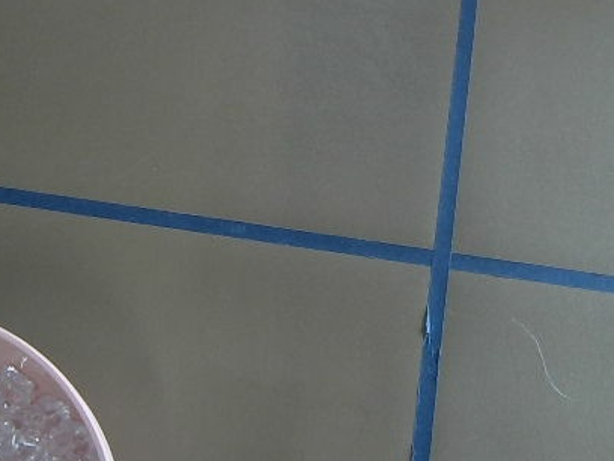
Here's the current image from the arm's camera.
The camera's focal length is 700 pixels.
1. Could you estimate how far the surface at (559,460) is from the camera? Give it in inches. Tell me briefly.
The z-distance from the camera to the surface at (559,460) is 15.0 inches.
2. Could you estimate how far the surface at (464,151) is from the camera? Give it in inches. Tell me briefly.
The z-distance from the camera to the surface at (464,151) is 16.8 inches.
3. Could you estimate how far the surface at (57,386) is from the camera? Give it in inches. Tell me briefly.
The z-distance from the camera to the surface at (57,386) is 12.2 inches.
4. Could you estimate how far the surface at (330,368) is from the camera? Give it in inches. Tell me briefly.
The z-distance from the camera to the surface at (330,368) is 15.4 inches.
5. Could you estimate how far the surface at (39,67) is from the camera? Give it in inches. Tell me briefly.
The z-distance from the camera to the surface at (39,67) is 17.3 inches.
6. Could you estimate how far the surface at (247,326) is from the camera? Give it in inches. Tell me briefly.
The z-distance from the camera to the surface at (247,326) is 15.6 inches.
